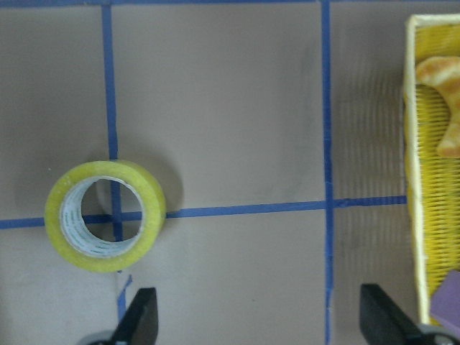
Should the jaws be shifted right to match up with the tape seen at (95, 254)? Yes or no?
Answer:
No
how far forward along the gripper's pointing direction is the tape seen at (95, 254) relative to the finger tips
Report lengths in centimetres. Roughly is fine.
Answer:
Approximately 17 cm
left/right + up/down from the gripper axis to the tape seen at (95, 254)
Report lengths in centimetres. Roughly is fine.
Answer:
Left: 15 cm, down: 4 cm
